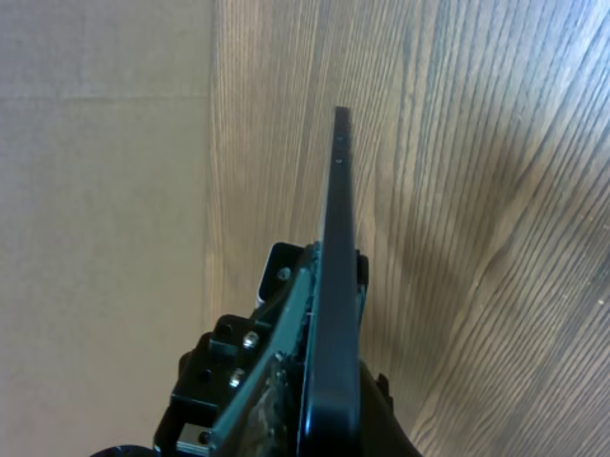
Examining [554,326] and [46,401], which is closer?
[554,326]

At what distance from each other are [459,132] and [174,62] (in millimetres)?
328

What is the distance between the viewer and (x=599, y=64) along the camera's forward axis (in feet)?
0.778

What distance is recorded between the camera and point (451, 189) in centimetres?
32.6

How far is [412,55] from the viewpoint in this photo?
320 mm

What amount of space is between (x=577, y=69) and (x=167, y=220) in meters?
0.476

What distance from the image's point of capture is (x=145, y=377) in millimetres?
655

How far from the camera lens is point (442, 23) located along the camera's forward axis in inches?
11.69

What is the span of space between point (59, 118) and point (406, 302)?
0.382m

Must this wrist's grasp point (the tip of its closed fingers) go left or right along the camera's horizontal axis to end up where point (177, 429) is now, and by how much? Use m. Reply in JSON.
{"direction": "left", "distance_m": 0.060}

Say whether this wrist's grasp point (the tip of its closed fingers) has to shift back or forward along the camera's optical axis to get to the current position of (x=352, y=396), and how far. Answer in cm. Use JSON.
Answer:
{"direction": "back", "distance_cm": 2.6}

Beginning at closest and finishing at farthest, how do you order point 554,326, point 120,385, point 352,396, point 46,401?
point 352,396 → point 554,326 → point 46,401 → point 120,385

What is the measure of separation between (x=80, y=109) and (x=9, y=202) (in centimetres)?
11.4

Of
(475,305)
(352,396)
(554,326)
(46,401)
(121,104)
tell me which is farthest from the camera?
(46,401)

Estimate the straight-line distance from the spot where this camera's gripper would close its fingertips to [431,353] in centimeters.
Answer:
32.1

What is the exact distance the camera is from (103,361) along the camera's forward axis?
58.3cm

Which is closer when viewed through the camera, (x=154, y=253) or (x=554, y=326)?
(x=554, y=326)

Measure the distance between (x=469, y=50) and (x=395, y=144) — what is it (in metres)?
0.093

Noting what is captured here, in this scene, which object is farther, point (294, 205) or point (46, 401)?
point (46, 401)

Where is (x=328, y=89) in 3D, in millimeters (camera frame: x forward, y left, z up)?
(388, -23, 131)

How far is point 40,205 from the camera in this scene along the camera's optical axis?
0.439 meters

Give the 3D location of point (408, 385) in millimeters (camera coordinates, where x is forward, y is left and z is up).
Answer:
(414, -106, -160)

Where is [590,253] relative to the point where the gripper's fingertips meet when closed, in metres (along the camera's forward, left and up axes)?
(0.172, -0.188, 0.018)

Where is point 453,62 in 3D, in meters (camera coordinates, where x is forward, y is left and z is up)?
(0.299, -0.110, 0.124)

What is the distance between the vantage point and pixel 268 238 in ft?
1.681

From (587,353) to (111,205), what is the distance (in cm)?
49.1

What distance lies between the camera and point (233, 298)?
61.2cm
